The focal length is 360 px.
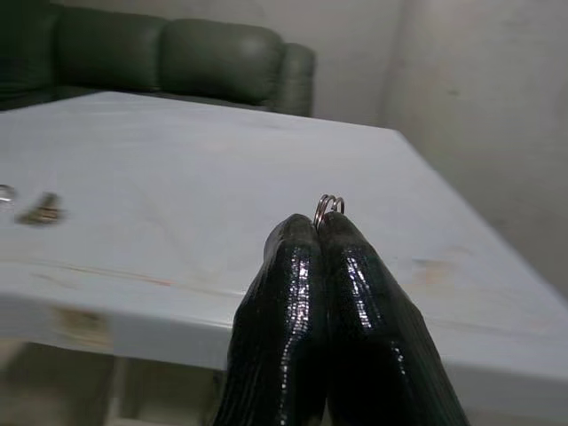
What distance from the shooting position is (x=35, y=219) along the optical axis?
0.302 meters

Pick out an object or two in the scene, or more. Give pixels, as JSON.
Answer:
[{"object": "small metal key ring", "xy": [324, 204]}]

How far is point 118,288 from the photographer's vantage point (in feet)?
0.780

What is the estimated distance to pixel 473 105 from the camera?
0.819 meters

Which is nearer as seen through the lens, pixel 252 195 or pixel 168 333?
pixel 168 333

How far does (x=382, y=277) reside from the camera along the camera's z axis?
0.220 feet

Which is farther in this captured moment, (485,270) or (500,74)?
(500,74)

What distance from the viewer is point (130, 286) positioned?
0.242 m

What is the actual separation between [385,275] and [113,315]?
0.704ft

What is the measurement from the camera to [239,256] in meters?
0.295

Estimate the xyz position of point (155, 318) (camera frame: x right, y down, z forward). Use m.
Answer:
(-0.082, 0.070, 0.229)

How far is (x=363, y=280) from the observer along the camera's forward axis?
2.57 inches

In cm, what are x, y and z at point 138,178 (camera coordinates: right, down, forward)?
(-16.8, -3.4, 41.5)

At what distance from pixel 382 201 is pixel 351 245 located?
399mm

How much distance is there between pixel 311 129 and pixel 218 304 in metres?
0.634

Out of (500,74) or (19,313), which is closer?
(19,313)

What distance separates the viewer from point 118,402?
2.356 feet

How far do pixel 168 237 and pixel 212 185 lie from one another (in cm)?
13.1
